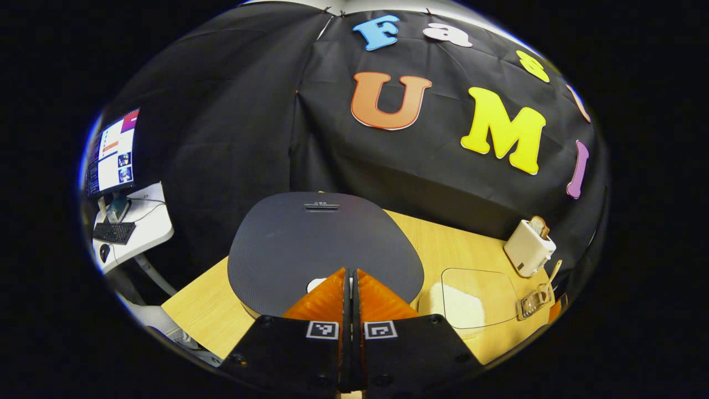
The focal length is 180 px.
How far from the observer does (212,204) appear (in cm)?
64.0

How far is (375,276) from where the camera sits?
0.135m

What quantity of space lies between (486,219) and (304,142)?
33.65 inches

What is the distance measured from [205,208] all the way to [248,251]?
78.1 centimetres

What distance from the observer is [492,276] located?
0.335m

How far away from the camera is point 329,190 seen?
769mm

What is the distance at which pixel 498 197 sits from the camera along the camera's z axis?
0.464 m

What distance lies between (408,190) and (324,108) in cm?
50.5

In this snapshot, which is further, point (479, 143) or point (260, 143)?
point (260, 143)

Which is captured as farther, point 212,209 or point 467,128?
point 212,209

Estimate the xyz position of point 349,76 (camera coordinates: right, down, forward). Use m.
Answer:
(-0.014, -0.609, 0.572)

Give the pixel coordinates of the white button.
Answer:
(314,284)

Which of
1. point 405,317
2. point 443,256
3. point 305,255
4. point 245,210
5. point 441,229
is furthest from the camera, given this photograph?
point 245,210

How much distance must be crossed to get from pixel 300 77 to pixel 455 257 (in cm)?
102.9

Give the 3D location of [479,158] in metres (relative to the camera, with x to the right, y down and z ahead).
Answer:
(0.421, -0.160, 0.459)

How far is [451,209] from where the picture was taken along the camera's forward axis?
0.585 meters

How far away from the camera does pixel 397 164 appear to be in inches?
23.34

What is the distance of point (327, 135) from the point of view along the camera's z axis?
660mm
